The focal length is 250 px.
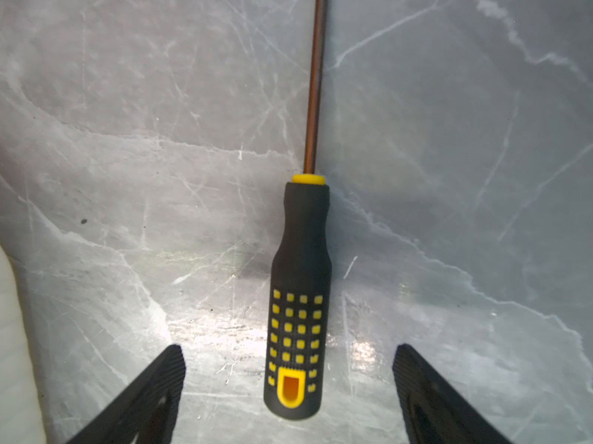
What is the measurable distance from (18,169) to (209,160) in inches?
4.26

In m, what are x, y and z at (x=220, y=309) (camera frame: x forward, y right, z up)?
(0.131, -0.040, -0.043)

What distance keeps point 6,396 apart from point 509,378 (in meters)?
0.250

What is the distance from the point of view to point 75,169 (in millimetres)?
128

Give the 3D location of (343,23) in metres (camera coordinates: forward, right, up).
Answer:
(0.102, 0.019, 0.077)

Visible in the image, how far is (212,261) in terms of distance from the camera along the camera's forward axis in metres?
0.127

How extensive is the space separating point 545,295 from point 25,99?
0.262 metres

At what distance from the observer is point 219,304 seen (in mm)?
130

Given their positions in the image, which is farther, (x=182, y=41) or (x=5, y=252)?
(x=5, y=252)

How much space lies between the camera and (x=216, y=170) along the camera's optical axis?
11.9 cm

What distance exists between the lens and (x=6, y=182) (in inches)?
5.27

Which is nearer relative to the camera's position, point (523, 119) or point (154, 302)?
point (523, 119)

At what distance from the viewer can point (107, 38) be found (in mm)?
115

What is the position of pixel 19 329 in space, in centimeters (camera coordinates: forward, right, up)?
(13.9, -15.4, -5.6)

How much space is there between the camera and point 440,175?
10.7 centimetres

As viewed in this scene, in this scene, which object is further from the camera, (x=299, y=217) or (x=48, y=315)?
(x=48, y=315)

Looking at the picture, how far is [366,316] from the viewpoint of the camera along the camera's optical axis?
0.122 metres

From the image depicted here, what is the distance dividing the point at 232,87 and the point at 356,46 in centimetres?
5.6

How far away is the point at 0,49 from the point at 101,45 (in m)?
0.057

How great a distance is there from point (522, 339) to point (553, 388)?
2.6 cm

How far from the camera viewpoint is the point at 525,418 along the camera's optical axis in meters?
0.120
